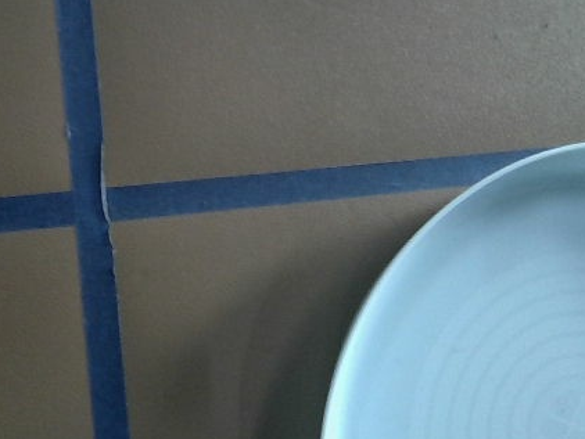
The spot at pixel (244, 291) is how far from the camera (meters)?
Somewhere near 0.196 m.
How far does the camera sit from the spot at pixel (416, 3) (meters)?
Around 0.209 m.
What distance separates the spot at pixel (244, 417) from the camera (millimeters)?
About 197 mm.
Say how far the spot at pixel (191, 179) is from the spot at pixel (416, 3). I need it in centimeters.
9.0 cm
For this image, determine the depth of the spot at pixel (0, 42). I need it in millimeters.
176 mm or so.
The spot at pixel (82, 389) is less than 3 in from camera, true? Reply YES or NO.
NO
